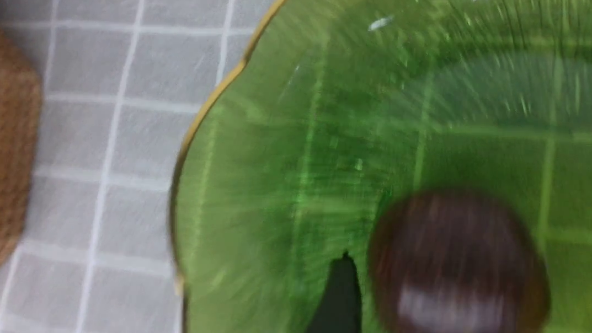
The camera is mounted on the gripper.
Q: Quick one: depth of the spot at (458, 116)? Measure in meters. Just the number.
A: 0.206
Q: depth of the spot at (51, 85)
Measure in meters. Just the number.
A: 0.264
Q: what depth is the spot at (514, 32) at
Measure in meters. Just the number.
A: 0.197
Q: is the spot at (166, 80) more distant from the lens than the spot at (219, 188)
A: Yes
